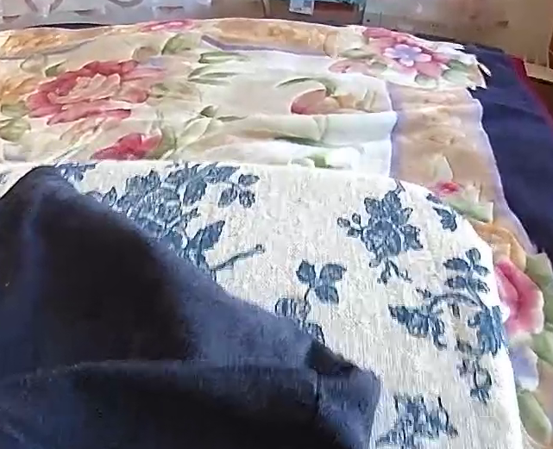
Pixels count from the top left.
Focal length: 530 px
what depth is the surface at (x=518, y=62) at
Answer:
approx. 1.184 metres
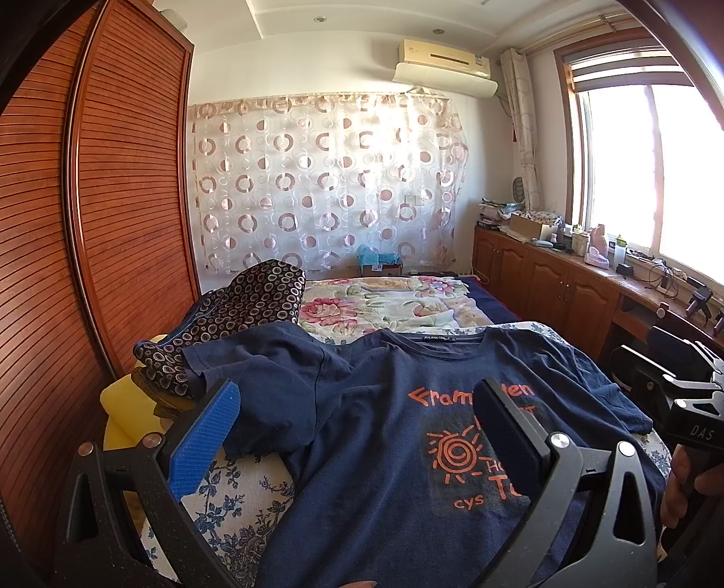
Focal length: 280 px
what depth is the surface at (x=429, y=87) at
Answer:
approx. 1.718 metres
